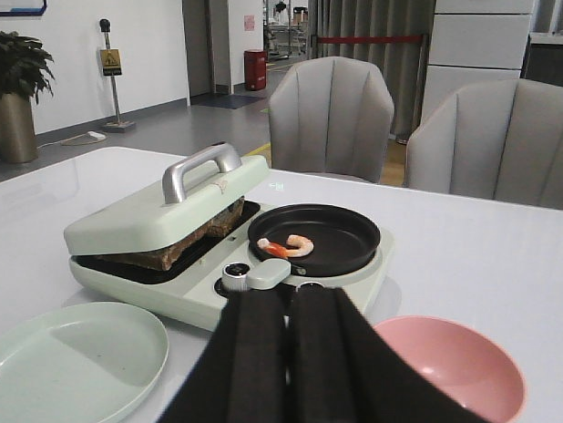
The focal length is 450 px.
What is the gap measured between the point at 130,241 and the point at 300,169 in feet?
4.710

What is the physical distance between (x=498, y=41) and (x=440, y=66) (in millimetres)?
366

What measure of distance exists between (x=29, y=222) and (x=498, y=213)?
80.8 cm

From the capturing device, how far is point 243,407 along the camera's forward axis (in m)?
0.073

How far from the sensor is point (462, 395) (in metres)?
0.403

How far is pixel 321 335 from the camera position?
0.092 m

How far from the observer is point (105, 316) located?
509mm

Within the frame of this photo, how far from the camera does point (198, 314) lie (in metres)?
0.461

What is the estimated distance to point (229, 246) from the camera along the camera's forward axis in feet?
1.835

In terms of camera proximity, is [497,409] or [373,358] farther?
[497,409]

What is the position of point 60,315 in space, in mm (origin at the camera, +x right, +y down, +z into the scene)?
(-246, 116, 504)

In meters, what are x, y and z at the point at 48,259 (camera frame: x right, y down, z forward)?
(-0.336, 0.069, 0.651)

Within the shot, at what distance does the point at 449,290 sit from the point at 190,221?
0.340 metres

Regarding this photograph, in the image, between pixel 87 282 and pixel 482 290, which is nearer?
pixel 87 282

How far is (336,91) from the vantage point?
5.843ft

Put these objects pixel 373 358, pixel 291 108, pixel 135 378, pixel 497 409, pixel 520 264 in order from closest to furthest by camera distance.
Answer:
1. pixel 373 358
2. pixel 497 409
3. pixel 135 378
4. pixel 520 264
5. pixel 291 108

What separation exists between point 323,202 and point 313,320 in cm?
74.6

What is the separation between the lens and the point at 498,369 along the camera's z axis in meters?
0.385

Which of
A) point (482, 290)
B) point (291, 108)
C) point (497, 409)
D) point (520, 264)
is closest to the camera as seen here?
point (497, 409)

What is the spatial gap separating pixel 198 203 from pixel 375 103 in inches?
52.12

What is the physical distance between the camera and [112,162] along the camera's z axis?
105.8 cm

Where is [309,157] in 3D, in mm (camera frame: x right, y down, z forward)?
(115, -225, 1852)

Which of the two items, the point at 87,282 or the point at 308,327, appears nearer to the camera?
the point at 308,327
